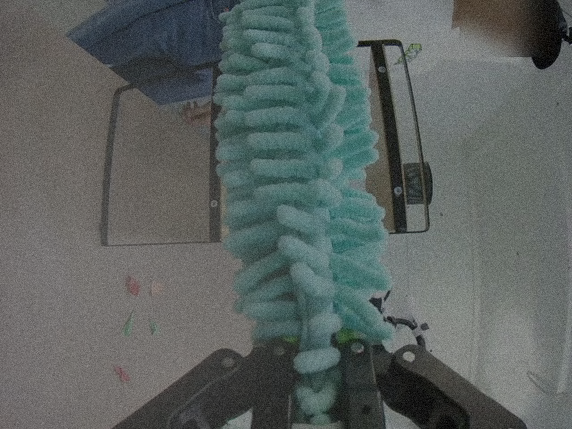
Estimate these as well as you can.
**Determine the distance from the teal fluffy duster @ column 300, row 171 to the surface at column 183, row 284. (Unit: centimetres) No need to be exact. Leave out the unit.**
49

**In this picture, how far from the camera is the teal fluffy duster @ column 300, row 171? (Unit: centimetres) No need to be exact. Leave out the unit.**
11

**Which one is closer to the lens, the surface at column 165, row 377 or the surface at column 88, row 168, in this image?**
surface at column 88, row 168

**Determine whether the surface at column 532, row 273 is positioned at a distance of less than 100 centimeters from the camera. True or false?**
False.

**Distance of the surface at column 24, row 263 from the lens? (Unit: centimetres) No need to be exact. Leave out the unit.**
23

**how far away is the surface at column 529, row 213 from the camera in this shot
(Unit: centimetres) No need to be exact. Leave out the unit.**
208

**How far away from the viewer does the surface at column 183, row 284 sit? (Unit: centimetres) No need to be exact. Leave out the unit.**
54

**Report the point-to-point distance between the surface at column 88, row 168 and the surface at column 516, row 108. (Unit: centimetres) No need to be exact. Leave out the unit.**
290

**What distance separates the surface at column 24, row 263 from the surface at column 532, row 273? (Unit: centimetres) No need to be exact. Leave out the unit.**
286

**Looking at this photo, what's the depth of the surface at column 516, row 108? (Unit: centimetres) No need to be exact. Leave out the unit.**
209

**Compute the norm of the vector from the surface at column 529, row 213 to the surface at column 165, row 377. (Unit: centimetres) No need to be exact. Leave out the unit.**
271

